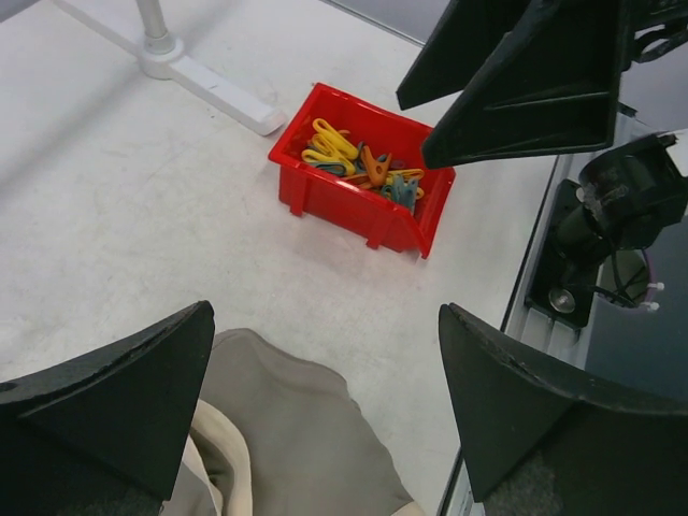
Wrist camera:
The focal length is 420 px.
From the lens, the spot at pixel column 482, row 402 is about 10.4 centimetres away.
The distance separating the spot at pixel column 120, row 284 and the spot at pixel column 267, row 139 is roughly 23.1 centimetres.
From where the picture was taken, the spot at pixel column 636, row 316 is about 47.0 centimetres away.
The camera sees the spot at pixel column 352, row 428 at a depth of 35.6 centimetres.
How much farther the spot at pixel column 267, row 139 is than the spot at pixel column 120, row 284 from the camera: 10.8 centimetres.
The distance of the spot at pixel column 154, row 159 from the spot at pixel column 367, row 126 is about 23.7 centimetres.
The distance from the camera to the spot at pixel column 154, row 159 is 46.3 centimetres.
